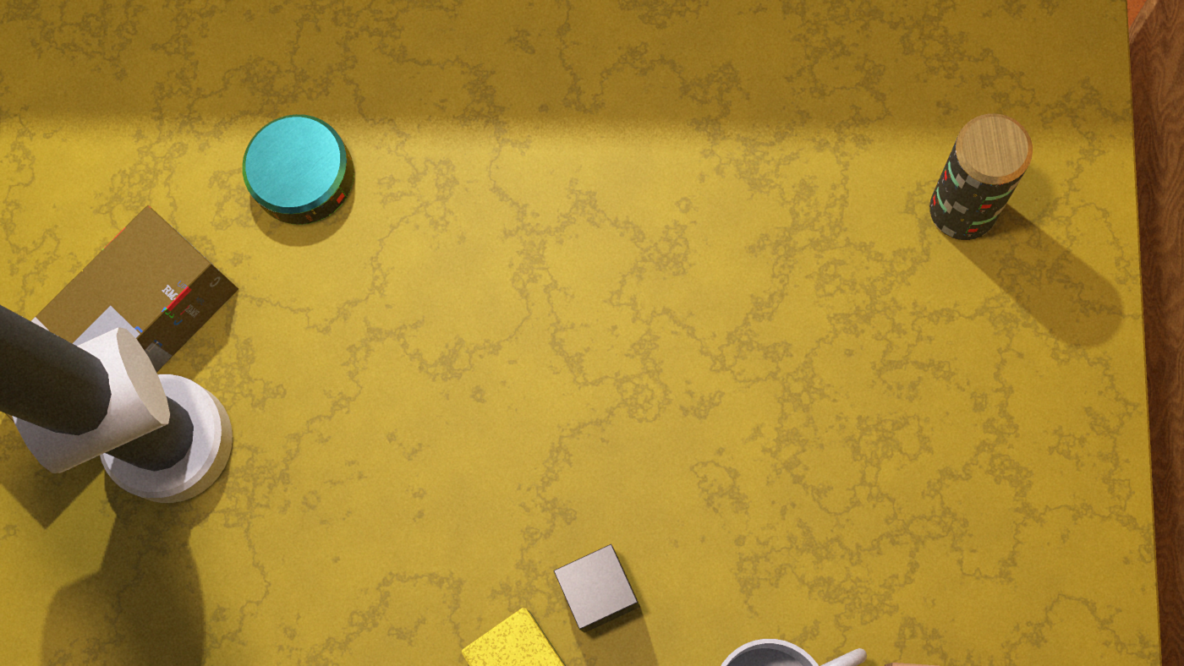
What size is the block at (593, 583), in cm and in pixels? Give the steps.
True size ≈ 4.9 cm
Edge pixels: (582, 557), (610, 620)
Size in the image = √((610 - 582)² + (620 - 557)²) = 69 px
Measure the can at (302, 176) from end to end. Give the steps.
True size ≈ 8.9 cm
Edge pixels: (267, 123), (328, 215)
Size in the image = √((328 - 267)² + (215 - 123)²) = 110 px
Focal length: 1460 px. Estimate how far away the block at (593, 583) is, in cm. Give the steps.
Depth = focal length × true size / size in the image = 1460 × 4.9 / 69 = 103.7 cm
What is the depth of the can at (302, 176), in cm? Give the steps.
Depth = focal length × true size / size in the image = 1460 × 8.9 / 110 = 118.1 cm
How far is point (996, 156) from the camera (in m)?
1.020
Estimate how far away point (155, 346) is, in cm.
113.5
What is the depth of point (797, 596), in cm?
108.6
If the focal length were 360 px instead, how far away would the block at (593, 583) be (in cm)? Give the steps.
Depth = focal length × true size / size in the image = 360 × 4.9 / 69 = 25.6 cm
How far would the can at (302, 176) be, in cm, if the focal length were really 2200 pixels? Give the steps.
Depth = focal length × true size / size in the image = 2200 × 8.9 / 110 = 178.0 cm
